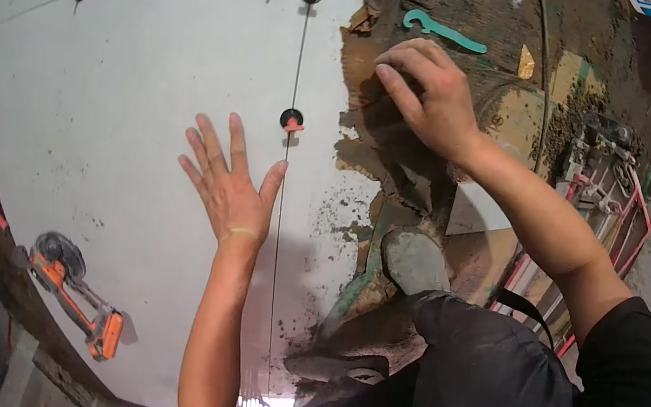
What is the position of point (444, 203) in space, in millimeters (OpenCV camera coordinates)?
(216, 1, 491)

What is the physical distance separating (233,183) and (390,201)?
253mm

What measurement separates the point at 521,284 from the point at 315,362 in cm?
60.3

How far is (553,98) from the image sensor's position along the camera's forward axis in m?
0.409

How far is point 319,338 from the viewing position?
663mm

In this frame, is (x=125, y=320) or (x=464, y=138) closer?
(x=464, y=138)

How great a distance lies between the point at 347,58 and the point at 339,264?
1.206 ft

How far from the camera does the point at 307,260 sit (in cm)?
53.7

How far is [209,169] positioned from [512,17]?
1.871 feet

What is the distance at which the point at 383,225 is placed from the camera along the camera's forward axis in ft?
1.651

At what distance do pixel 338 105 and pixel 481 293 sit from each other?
62.0 centimetres

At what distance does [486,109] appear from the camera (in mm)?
411

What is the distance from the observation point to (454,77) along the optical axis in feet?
0.854

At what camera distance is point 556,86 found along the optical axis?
0.403m

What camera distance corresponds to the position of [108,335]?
48.0 centimetres

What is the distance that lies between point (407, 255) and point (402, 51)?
33.7 centimetres

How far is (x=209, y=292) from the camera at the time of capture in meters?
0.351

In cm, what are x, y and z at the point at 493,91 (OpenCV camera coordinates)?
(28.2, -18.4, 39.6)

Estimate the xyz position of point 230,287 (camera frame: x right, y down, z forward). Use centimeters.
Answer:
(-12.5, 11.1, 35.3)
